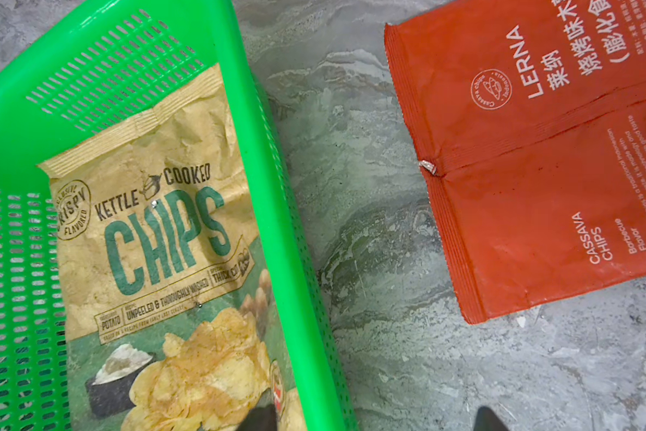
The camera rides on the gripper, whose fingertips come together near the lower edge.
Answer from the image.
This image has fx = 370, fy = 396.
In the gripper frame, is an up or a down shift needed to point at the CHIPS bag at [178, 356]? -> down
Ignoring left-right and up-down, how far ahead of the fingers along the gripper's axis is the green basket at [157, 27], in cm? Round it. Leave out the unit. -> 22
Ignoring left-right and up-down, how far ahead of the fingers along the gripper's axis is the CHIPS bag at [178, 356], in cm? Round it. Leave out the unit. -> 12
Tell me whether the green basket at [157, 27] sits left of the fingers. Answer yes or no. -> Yes.
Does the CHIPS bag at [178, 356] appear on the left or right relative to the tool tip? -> left
